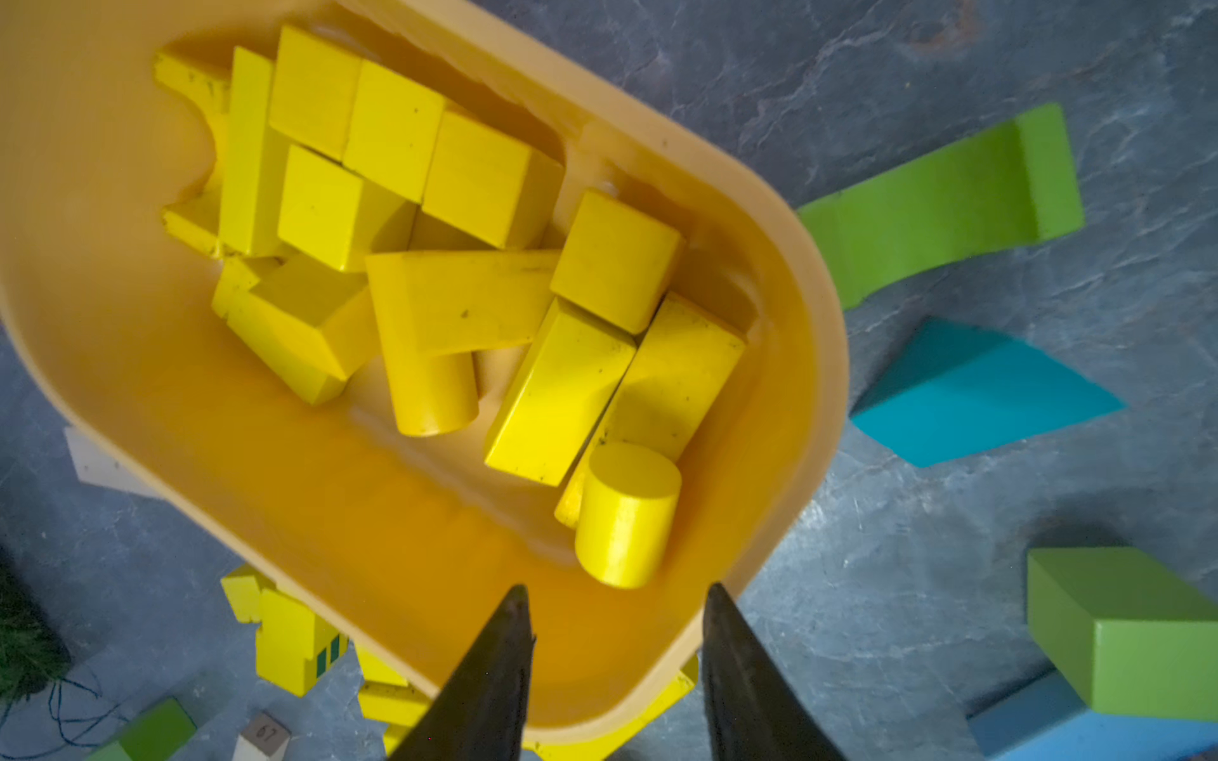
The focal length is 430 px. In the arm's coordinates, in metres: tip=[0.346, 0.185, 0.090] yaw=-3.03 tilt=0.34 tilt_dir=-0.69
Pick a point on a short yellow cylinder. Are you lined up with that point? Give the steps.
Short yellow cylinder: at (627, 513)
Going straight down, the gripper lands at: (640, 531)
Offset right in the image ≈ -0.003 m
Offset up in the image ≈ 0.005 m
Image right, in the arm's axes = (cos(yaw), sin(yaw)) = (cos(-3.03), sin(-3.03)) = (-0.994, -0.111)
Image up, in the arm's axes = (-sin(yaw), cos(yaw)) = (0.111, -0.994)
Move = offset right × image right + offset up × image up = -0.003 × (-0.994, -0.111) + 0.005 × (0.111, -0.994) = (0.004, -0.005) m
New position = tip + move = (0.346, 0.185) + (0.004, -0.005) = (0.350, 0.180) m
Distance to move = √(0.004² + (-0.005)²) = 0.006 m
Lined up (within 0.02 m)? 0.006 < 0.02, so yes
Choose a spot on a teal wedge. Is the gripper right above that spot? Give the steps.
Teal wedge: at (975, 395)
Going straight down, the gripper lands at: (640, 531)
Offset right in the image ≈ 0.087 m
Offset up in the image ≈ 0.040 m
Image right, in the arm's axes = (cos(yaw), sin(yaw)) = (cos(-3.03), sin(-3.03)) = (-0.994, -0.111)
Image up, in the arm's axes = (-sin(yaw), cos(yaw)) = (0.111, -0.994)
Move = offset right × image right + offset up × image up = 0.087 × (-0.994, -0.111) + 0.040 × (0.111, -0.994) = (-0.082, -0.049) m
New position = tip + move = (0.346, 0.185) + (-0.082, -0.049) = (0.264, 0.136) m
Distance to move = √((-0.082)² + (-0.049)²) = 0.096 m
Lined up (within 0.02 m)? 0.096 ≥ 0.02, so no
